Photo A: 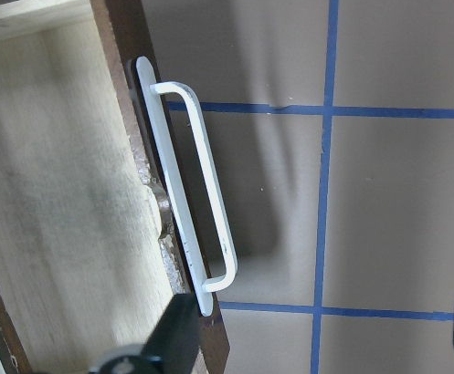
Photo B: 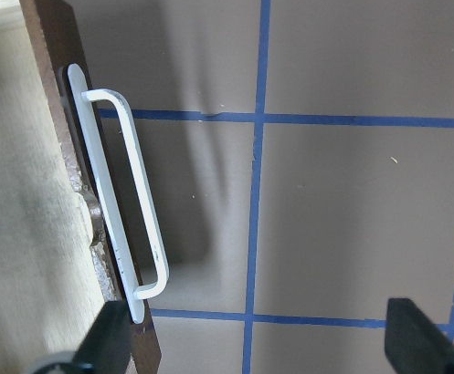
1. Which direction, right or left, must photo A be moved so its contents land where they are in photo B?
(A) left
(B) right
(A)
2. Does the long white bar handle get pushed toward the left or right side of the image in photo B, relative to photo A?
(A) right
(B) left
(B)
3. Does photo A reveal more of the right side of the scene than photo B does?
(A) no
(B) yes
(A)
